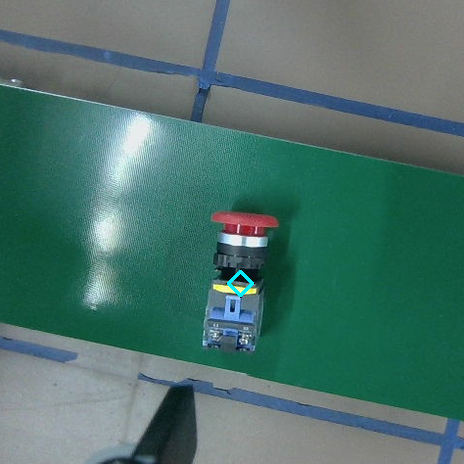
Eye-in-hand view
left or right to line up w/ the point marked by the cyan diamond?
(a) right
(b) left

b

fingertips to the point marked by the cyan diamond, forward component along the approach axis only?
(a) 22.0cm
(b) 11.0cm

b

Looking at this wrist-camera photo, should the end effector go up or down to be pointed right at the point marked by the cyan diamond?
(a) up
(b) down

a

